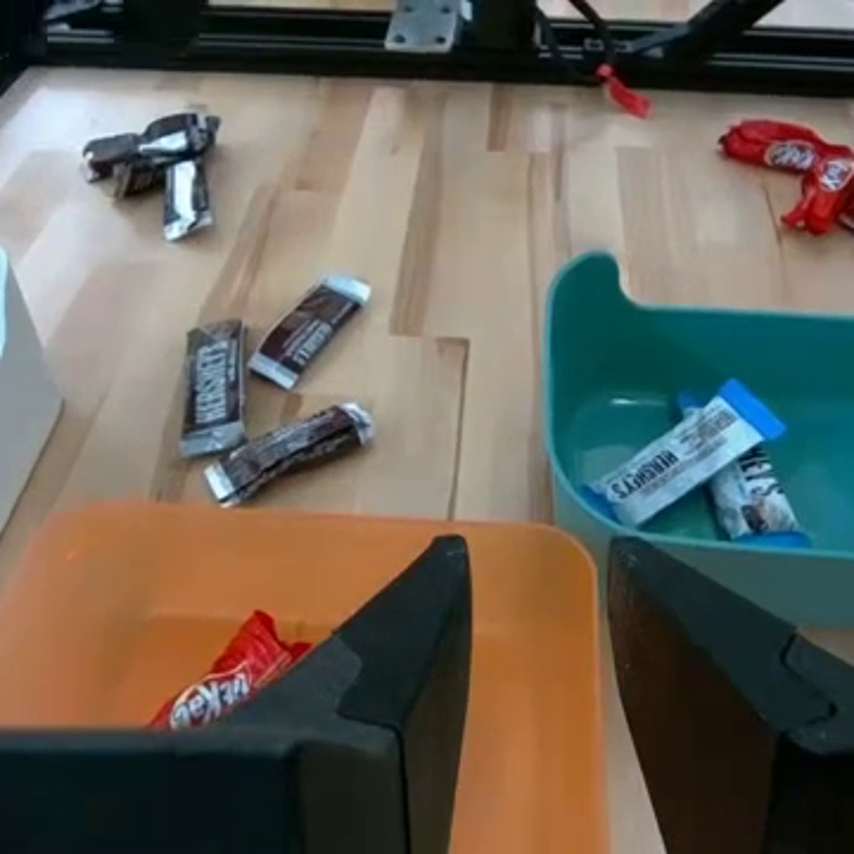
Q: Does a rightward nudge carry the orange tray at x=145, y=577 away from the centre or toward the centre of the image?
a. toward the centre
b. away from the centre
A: a
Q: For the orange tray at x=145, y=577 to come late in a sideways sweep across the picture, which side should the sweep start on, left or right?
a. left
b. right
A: b
